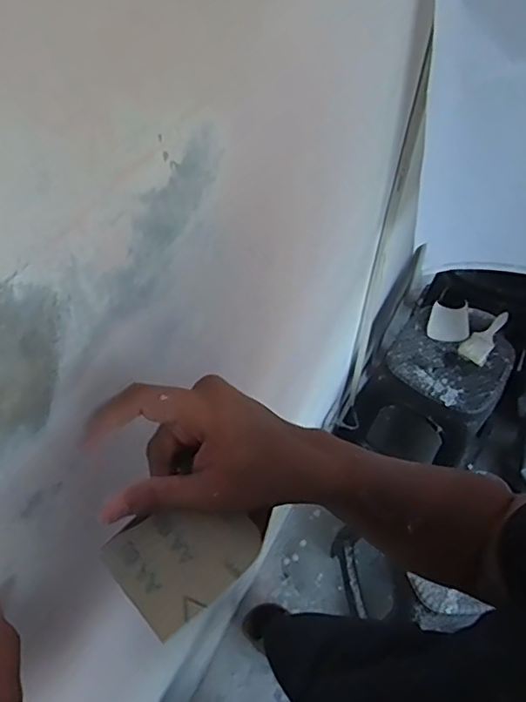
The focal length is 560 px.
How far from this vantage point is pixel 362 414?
4.962 ft

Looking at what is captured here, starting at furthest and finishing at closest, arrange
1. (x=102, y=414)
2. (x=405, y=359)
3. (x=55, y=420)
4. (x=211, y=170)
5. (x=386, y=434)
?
(x=386, y=434)
(x=405, y=359)
(x=211, y=170)
(x=55, y=420)
(x=102, y=414)

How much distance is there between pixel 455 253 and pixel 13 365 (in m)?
0.92

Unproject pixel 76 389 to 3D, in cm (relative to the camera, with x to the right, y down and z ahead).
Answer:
(-11.6, 2.4, 34.6)

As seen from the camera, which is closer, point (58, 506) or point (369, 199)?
point (58, 506)

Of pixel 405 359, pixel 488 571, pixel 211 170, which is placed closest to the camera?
pixel 211 170

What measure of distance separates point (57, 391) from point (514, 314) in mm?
1521

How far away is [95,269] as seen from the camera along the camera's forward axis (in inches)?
12.24

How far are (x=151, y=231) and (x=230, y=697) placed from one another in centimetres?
138.2

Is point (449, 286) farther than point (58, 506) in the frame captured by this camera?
Yes

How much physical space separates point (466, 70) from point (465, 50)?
0.03m

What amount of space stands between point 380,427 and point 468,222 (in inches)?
35.37

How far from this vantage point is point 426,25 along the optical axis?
0.64 meters

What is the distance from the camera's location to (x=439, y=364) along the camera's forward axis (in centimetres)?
139.6

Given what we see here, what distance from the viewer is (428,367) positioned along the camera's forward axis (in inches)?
54.46

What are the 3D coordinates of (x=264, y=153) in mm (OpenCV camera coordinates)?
(2, -259, 734)

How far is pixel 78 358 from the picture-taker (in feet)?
1.09

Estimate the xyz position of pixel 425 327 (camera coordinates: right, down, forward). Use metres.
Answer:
(0.418, -0.059, 1.443)

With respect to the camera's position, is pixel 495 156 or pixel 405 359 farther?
pixel 405 359

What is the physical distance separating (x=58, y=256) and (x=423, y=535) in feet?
1.02

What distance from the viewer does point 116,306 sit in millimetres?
345

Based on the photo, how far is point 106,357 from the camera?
36.1 centimetres

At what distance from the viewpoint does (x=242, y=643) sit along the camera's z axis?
1.42m
